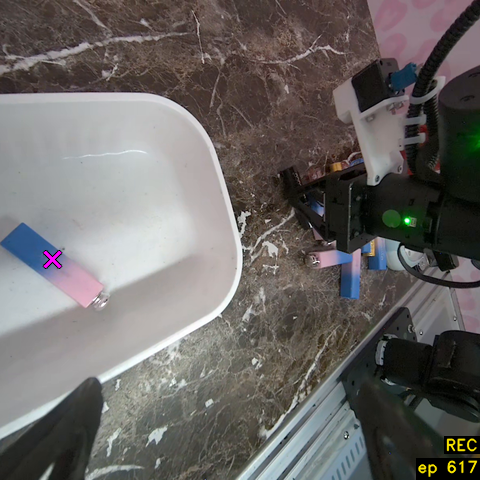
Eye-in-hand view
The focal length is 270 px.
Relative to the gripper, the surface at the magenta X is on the left.
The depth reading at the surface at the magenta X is 8 inches.
